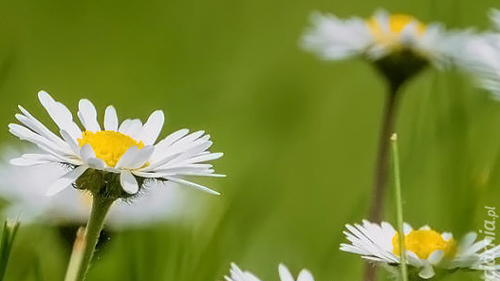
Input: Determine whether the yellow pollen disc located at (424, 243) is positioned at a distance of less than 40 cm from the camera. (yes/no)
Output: Yes.
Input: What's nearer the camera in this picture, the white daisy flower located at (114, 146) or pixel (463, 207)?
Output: The white daisy flower located at (114, 146).
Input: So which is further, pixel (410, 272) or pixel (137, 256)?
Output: Pixel (137, 256).
